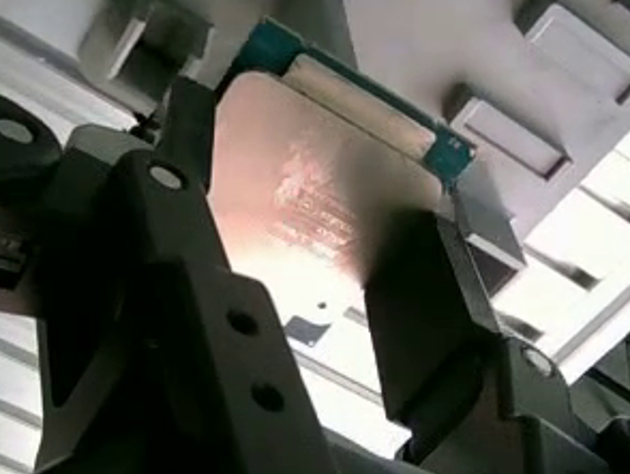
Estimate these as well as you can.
- Euclidean distance the surface at (517, 267) to the surface at (298, 318): 22.2 centimetres
- Euclidean distance the surface at (123, 322) to the surface at (18, 52): 29.5 centimetres
- Euclidean distance the surface at (598, 342) to the surface at (395, 155): 34.7 centimetres
- the surface at (395, 155)-the surface at (123, 322) closer to camera: the surface at (123, 322)
- measured depth of the surface at (517, 267): 37.1 centimetres
- the surface at (598, 342) distance to camera: 45.7 centimetres
- farther from lens, the surface at (18, 52) or the surface at (298, 318): the surface at (18, 52)
